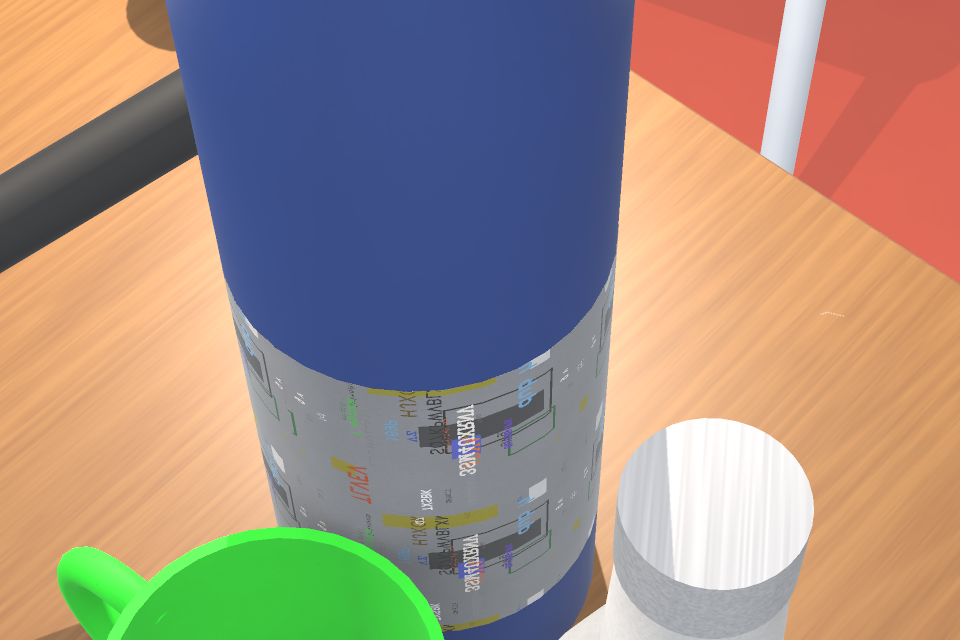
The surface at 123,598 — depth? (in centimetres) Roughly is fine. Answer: about 45 cm
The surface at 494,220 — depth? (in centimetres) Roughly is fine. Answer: about 35 cm
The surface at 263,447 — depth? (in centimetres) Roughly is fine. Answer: about 46 cm
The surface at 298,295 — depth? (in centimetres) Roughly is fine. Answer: about 37 cm
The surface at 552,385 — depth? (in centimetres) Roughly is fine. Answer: about 41 cm
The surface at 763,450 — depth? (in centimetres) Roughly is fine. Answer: about 30 cm
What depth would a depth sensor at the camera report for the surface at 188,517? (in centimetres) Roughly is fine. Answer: about 55 cm
